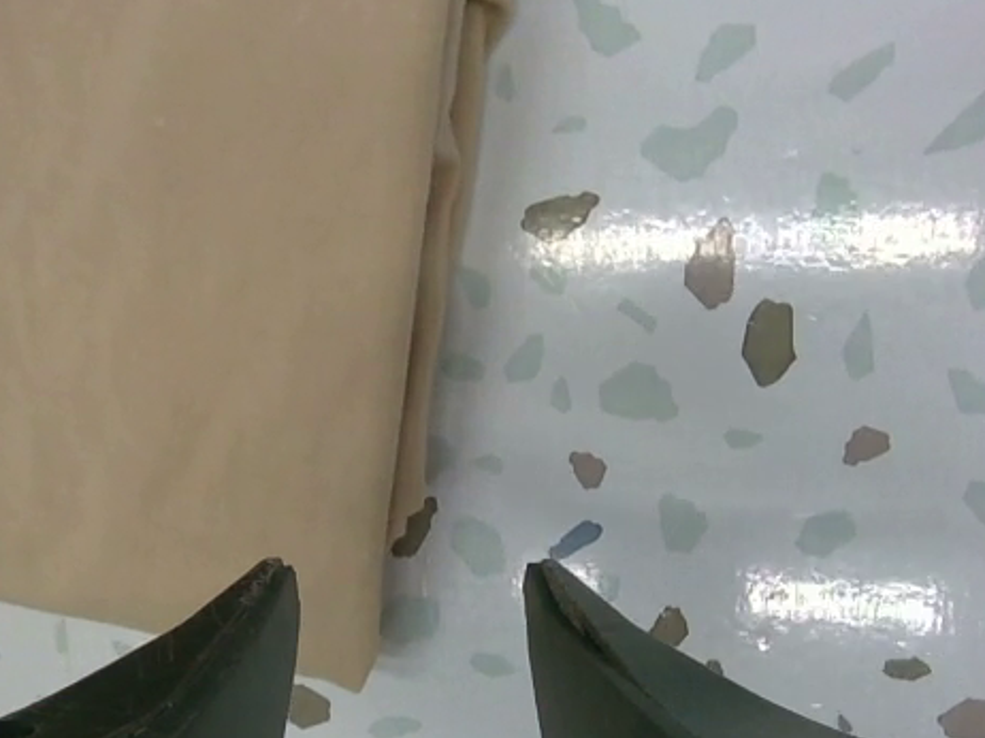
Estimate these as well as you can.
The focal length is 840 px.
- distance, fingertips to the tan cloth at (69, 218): 0.174m
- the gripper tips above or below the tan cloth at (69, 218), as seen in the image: below
